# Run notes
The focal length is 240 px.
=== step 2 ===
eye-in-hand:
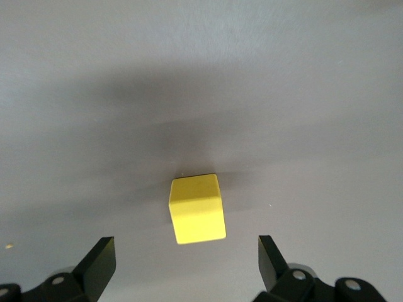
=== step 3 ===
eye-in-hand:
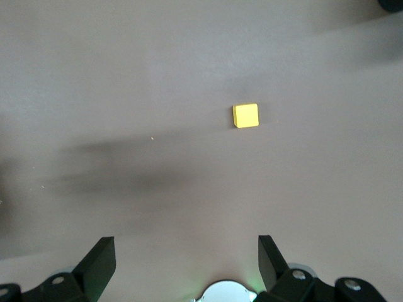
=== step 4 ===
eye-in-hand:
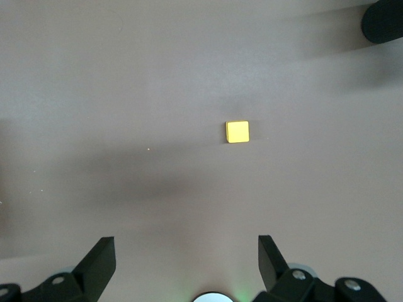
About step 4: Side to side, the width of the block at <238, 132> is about 2.2 inches.
